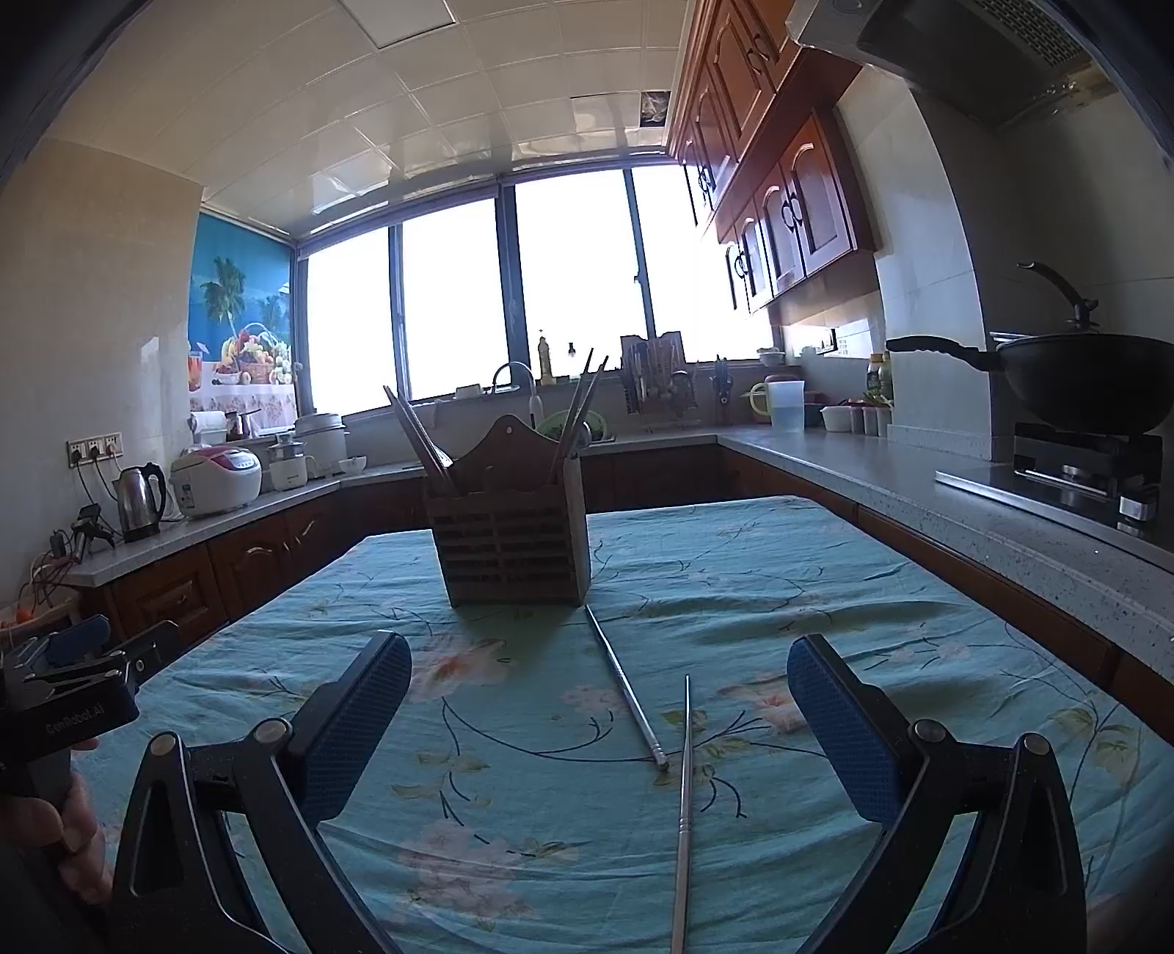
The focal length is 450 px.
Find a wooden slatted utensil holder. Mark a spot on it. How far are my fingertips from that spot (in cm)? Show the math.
Where the fingertips would meet: pixel (600, 627), depth ≈ 12.9 cm
Wooden slatted utensil holder: pixel (511, 541), depth ≈ 42.2 cm
Forward = object depth - fingertip depth = 42.2 - 12.9 = 29.3 cm
Right of the fingertips ≈ -8.1 cm
Down from the fingertips ≈ 0.0 cm
Total distance = √(forward² + right² + down²) = √(29.3² + (-8.1)² + 0.0²) = 30.4 cm
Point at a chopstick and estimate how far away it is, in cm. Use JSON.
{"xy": [625, 687], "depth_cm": 27.7}
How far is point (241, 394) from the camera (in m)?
1.680
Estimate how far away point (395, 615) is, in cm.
43.1
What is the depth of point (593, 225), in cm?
201.2
